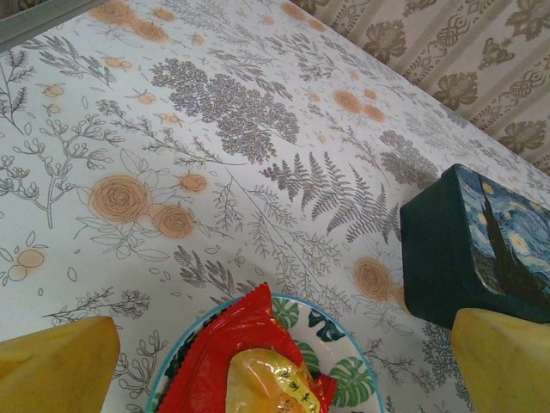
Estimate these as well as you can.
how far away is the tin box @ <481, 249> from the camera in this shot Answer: 25.4 centimetres.
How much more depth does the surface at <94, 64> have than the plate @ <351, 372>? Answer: 10.0 centimetres.
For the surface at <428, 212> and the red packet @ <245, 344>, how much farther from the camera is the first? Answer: 13.5 centimetres.
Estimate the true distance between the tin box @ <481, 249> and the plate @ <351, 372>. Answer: 14.3 centimetres.
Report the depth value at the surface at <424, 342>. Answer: 28.4 centimetres.
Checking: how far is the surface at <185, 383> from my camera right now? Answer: 14.8 centimetres.
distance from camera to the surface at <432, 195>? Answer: 31.6 centimetres.
